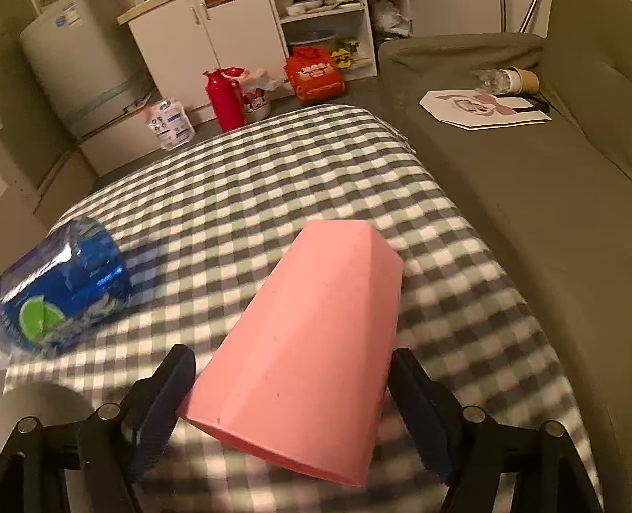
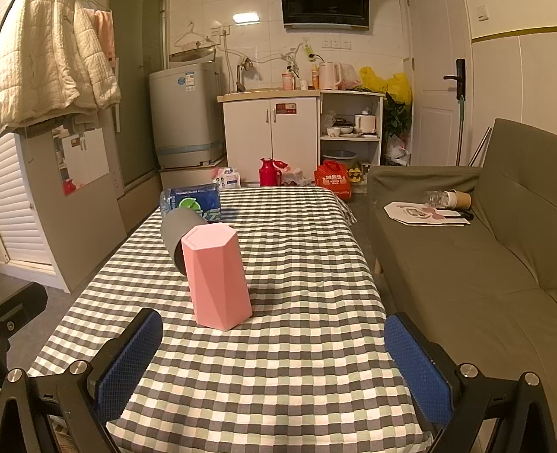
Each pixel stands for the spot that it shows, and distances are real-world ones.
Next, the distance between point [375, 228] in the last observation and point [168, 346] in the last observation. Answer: 926 mm
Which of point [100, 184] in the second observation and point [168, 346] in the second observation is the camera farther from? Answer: Point [100, 184] in the second observation
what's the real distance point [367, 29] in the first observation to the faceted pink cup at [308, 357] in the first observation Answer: 1903 mm
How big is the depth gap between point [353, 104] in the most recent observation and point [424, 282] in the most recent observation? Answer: 1349 mm
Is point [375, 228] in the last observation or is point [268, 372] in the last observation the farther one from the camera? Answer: Point [375, 228] in the last observation
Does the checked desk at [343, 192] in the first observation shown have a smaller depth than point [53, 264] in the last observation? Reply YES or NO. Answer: YES
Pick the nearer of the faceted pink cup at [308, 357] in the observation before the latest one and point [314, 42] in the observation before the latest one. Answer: The faceted pink cup at [308, 357] in the observation before the latest one
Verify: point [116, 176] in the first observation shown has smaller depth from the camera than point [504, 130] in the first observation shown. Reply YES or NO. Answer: NO
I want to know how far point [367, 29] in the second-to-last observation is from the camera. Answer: 1410 mm
